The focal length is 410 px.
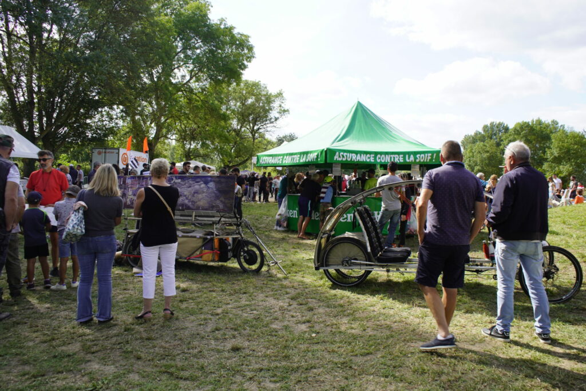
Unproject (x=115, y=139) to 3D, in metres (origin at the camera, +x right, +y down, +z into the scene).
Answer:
(-13.33, -4.16, 30.41)

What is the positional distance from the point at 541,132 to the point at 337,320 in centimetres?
7884

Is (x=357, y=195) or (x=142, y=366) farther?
(x=357, y=195)

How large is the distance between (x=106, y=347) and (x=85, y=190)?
1664 mm

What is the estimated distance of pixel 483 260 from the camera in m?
5.54

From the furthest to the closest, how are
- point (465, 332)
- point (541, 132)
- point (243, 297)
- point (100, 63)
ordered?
point (541, 132)
point (100, 63)
point (243, 297)
point (465, 332)

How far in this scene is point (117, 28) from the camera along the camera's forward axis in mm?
19078

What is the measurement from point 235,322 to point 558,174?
58.6m

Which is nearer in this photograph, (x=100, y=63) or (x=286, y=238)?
(x=286, y=238)

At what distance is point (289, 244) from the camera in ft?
31.3

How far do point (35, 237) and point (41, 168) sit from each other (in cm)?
151

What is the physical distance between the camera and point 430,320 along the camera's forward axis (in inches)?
179

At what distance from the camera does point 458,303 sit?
17.0 feet

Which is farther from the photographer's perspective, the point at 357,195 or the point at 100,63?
the point at 100,63

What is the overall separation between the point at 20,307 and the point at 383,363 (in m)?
4.26

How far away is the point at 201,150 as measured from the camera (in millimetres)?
39719

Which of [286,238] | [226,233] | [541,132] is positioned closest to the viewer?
[226,233]

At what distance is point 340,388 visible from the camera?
3.05 m

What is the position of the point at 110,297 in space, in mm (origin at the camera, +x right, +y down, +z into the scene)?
(-1966, 1098, 4371)

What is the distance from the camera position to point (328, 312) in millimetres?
4805

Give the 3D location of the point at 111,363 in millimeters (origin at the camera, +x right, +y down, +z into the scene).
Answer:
(-1549, 1429, 3455)

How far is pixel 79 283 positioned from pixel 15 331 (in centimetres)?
73

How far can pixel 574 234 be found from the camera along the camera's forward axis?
989 centimetres
